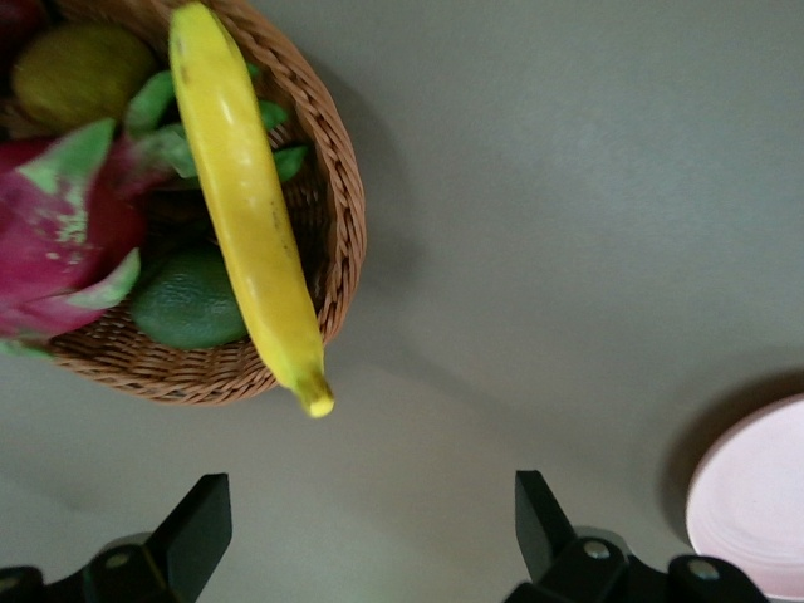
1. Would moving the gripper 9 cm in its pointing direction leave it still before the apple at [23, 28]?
yep
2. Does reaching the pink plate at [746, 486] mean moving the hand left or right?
right
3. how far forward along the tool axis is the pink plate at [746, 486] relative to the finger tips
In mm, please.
~196 mm
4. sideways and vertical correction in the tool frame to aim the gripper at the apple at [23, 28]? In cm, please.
19 cm left, then 20 cm up
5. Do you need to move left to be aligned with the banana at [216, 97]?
yep
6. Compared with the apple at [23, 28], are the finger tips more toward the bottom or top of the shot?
bottom
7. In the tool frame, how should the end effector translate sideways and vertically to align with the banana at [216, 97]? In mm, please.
73 mm left, then 145 mm up
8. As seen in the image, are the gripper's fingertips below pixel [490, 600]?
nope
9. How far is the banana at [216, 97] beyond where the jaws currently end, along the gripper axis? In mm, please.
~70 mm
